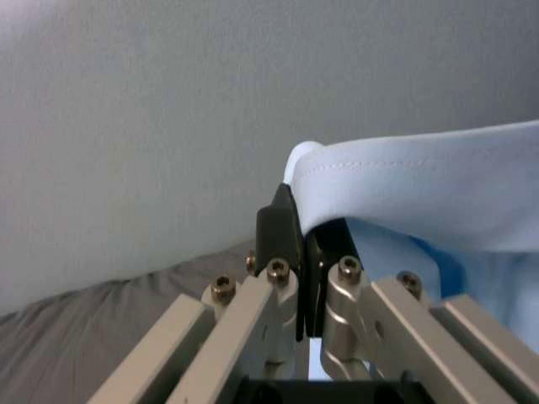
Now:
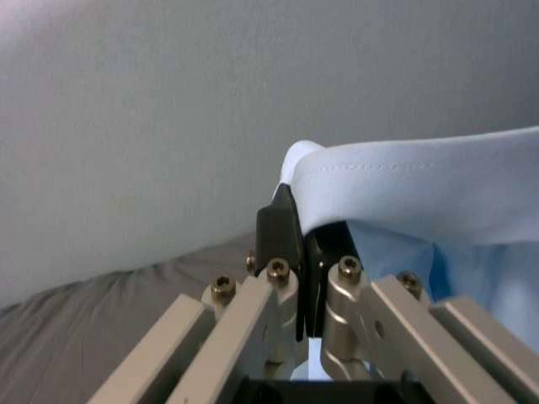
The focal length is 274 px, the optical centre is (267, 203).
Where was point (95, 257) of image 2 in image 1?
[90, 266]
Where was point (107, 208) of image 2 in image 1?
[100, 217]
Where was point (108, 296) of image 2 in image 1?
[102, 308]
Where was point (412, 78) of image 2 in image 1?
[416, 77]
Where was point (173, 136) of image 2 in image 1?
[164, 143]
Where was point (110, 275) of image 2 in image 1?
[106, 284]
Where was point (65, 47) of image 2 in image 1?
[47, 53]
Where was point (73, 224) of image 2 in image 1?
[66, 233]
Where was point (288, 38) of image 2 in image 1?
[282, 37]
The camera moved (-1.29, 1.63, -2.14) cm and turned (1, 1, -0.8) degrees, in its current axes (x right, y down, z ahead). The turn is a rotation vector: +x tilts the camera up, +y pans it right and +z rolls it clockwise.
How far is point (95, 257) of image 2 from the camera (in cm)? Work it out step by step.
Match in image 1: (90, 266)
Lens distortion: small, but non-square pixels can throw off triangulation
Depth by eye: about 57.4 cm
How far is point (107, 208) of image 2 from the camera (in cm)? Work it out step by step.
Match in image 1: (100, 217)
Lens distortion: small
Without the rotation = (100, 217) rotated by (-1, -1, 0.8) degrees = (93, 220)
Parallax in x = 93 - 107 = -14 px
Pixels from centre = 93 - 267 = -174 px
Depth = (focal length * move right - pixels from centre * move ahead) / parallax = (274 * (-1.29) - (-174) * (-2.14)) / (-14) = (-353.46 - 372.36) / (-14) = -725.82 / (-14) = 51.8 cm
